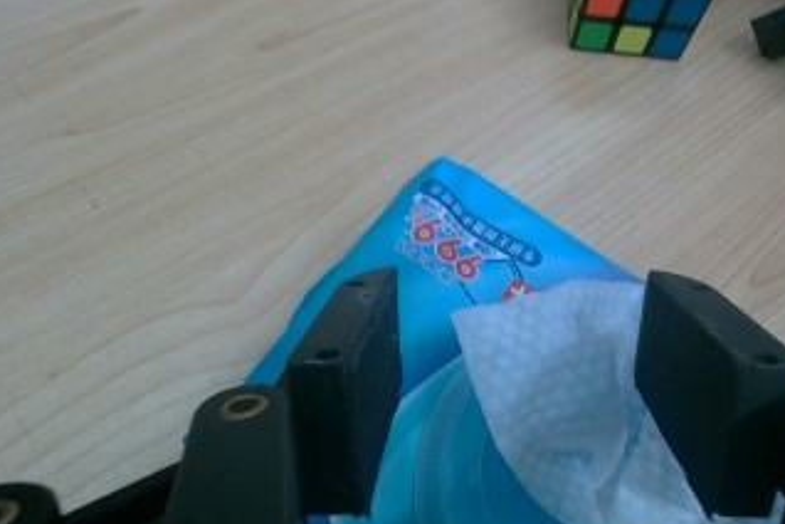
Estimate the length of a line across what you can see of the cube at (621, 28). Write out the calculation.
Physical size: about 5.7 cm
Opposite edges: (571, 28), (694, 28)
Size in the image = 694 - 571 = 123 px
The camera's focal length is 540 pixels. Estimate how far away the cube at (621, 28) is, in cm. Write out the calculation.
Depth = focal length * physical size / size in the image = 540 * 5.7 / 123 = 25.0 cm
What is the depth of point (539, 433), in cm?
10.9
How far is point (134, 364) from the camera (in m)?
0.192
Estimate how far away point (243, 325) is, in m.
0.200
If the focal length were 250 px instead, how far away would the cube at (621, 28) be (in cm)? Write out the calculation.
Depth = focal length * physical size / size in the image = 250 * 5.7 / 123 = 11.6 cm
